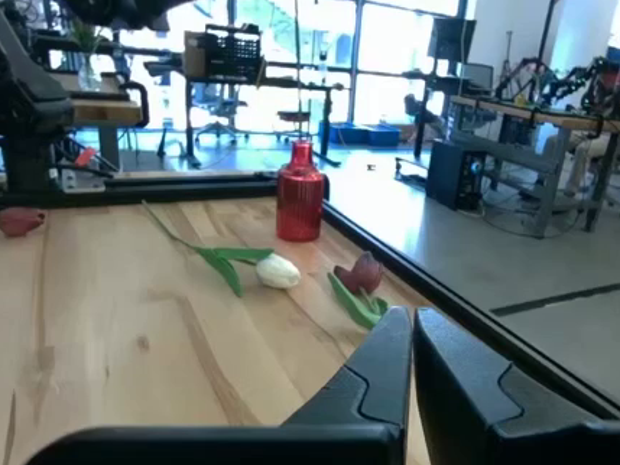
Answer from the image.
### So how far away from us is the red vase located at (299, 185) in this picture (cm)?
about 59.3 centimeters

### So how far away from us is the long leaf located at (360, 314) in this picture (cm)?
about 44.1 centimeters

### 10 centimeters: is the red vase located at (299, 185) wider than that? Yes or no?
no

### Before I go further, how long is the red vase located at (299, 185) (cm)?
about 12.8 centimeters

